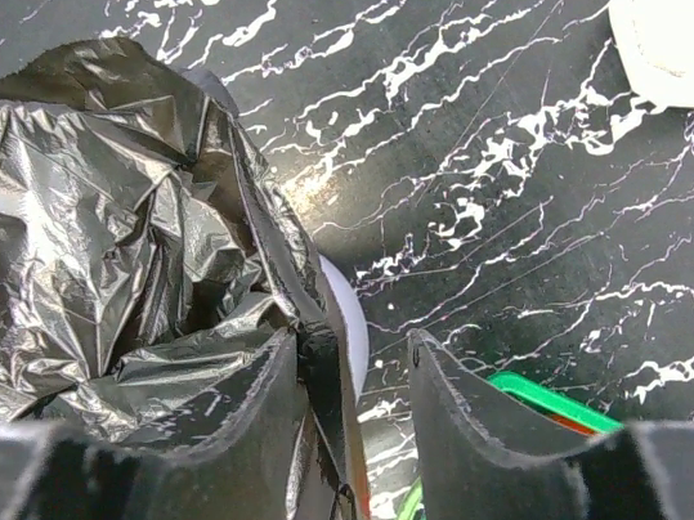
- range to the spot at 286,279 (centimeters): 15
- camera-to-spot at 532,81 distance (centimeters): 40
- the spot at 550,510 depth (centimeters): 5
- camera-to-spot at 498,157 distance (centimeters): 41
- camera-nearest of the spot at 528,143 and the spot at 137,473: spot at 137,473
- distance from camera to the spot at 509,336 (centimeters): 40
